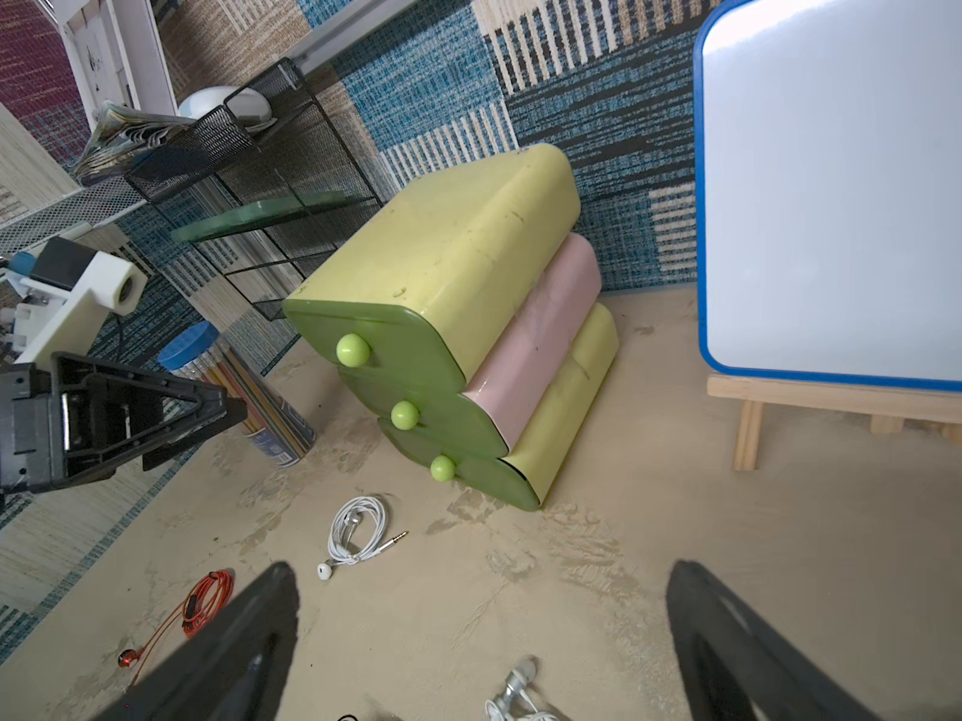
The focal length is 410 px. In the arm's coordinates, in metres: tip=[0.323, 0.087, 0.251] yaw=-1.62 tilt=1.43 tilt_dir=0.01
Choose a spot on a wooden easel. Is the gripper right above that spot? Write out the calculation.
Wooden easel: at (789, 392)
Going straight down, the gripper lands: below the image
Error right in the image: about 0.155 m
Error up in the image: about 0.156 m
Image right, in the arm's axes = (cos(yaw), sin(yaw)) = (cos(-1.62), sin(-1.62)) = (-0.049, -0.999)
Image up, in the arm's axes = (-sin(yaw), cos(yaw)) = (0.999, -0.049)
Move = error right * image right + error up * image up = 0.155 * (-0.049, -0.999) + 0.156 * (0.999, -0.049) = (0.148, -0.162) m
Target = tip + move = (0.323, 0.087) + (0.148, -0.162) = (0.471, -0.075) m
Length of the move = sqrt(0.148^2 + (-0.162)^2) = 0.219 m
Lined up (within 0.02 m)? 0.219 >= 0.02, so no
